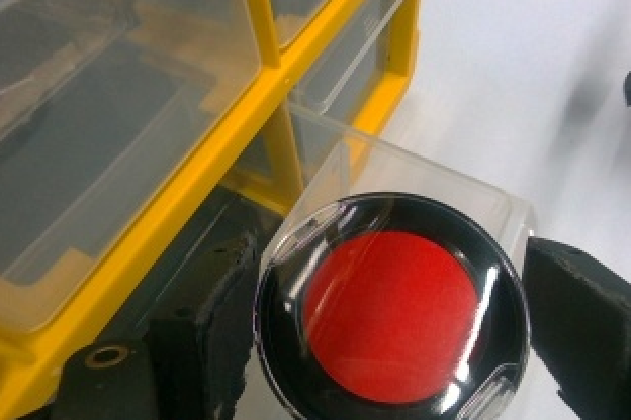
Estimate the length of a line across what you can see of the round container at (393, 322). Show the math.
Actual size: about 5.3 cm
Edges: (255, 326), (526, 326)
Size in the image = 526 - 255 = 271 px
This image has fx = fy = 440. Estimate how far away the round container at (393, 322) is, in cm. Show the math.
Depth = focal length * actual size / size in the image = 440 * 5.3 / 271 = 8.6 cm
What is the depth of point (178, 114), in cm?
13.2
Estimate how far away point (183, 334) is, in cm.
6.6
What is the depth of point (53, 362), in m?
0.114
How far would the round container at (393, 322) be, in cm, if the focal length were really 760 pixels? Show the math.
Depth = focal length * actual size / size in the image = 760 * 5.3 / 271 = 14.9 cm
